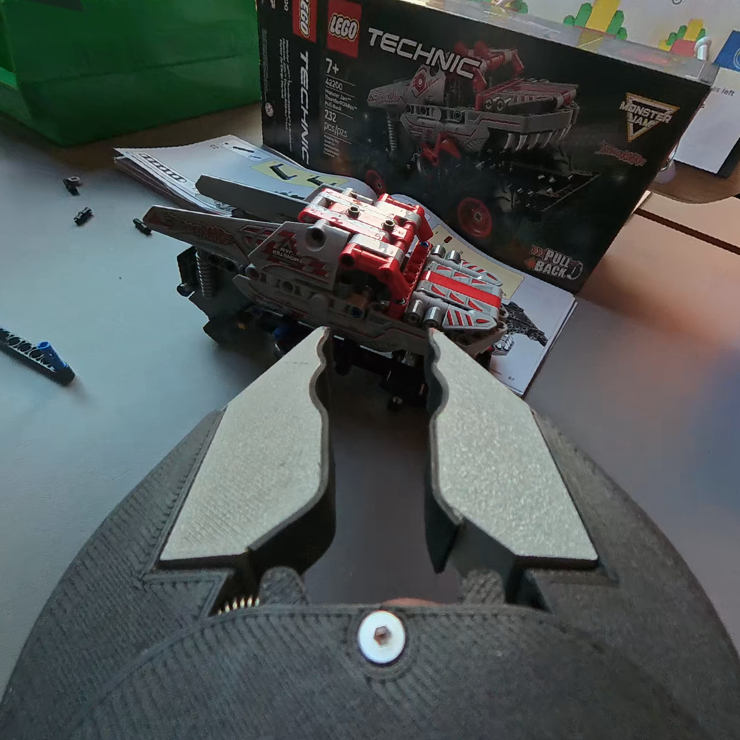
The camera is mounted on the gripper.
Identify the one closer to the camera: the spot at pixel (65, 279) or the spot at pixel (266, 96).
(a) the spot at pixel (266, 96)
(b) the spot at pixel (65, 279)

b

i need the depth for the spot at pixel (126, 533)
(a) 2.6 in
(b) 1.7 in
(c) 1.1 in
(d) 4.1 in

a

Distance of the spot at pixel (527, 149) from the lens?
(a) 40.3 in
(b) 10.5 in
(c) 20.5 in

b

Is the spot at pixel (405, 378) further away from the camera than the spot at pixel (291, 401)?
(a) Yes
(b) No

a

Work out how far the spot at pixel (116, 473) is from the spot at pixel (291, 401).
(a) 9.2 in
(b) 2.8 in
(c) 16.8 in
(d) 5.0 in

d

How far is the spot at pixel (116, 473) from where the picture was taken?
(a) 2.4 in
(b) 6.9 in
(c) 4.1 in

b

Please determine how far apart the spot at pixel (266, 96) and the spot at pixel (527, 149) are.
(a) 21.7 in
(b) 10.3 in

b

